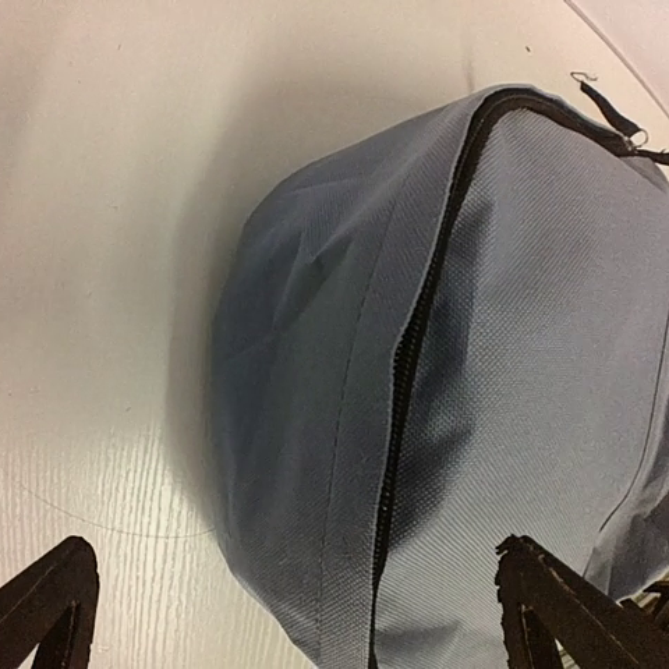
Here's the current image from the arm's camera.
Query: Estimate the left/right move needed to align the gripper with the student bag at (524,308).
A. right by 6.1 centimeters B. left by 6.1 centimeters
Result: A. right by 6.1 centimeters
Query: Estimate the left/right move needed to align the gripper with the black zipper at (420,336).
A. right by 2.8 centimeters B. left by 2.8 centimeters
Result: A. right by 2.8 centimeters
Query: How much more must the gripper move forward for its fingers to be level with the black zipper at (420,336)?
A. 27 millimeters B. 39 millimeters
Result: B. 39 millimeters
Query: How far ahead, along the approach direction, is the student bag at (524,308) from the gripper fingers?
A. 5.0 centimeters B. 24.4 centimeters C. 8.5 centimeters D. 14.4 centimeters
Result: A. 5.0 centimeters
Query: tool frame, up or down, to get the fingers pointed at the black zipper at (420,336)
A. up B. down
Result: A. up
